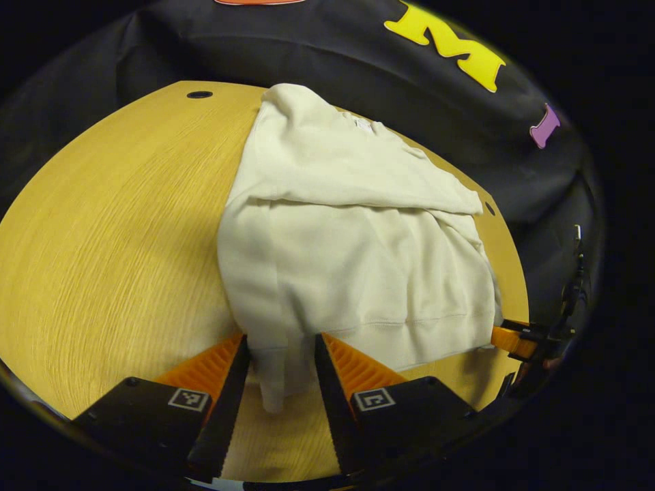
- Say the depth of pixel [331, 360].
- 4.0 inches
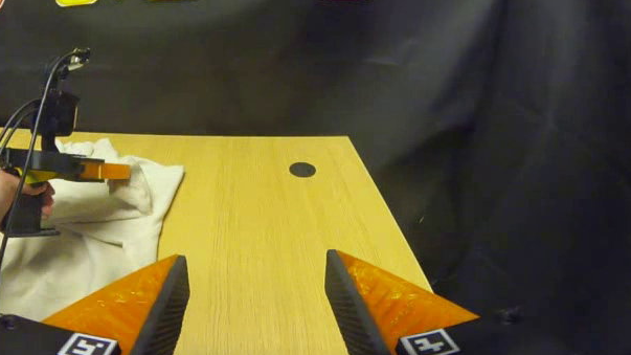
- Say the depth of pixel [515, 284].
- 28.3 inches
